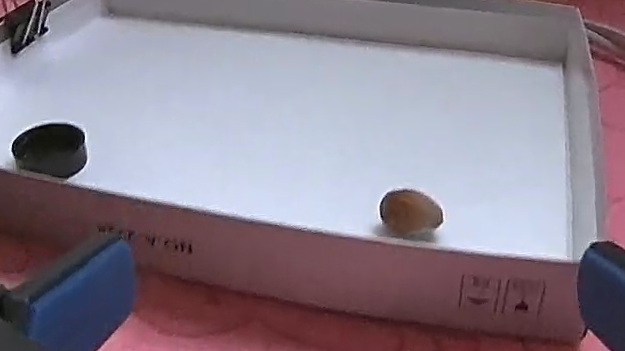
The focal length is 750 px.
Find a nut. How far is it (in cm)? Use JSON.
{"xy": [409, 211], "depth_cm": 27.6}
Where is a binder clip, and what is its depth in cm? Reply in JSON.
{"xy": [27, 24], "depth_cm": 38.7}
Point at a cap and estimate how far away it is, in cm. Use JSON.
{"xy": [49, 149], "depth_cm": 31.2}
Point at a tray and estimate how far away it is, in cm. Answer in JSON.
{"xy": [272, 264], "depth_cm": 23.9}
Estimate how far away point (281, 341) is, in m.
0.233
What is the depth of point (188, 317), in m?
0.240
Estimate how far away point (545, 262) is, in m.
0.216
